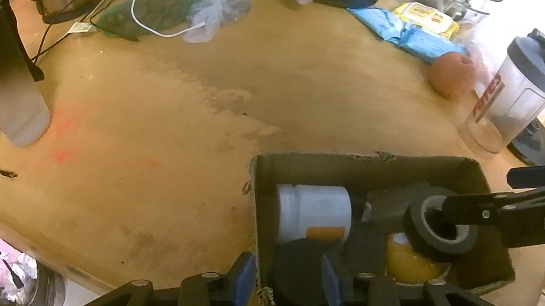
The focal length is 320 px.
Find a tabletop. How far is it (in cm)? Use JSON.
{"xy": [292, 81], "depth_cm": 42.1}
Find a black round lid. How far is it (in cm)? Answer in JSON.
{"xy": [299, 275], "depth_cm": 24.2}
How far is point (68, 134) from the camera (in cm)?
32.8
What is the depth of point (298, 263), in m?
0.25
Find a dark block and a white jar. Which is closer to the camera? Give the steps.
Dark block: at (391, 203), depth ~ 31.1 cm
White jar: at (314, 208), depth ~ 26.3 cm
Compare the depths: 26.3 < 31.1
Answer: white jar
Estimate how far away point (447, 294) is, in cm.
8.6
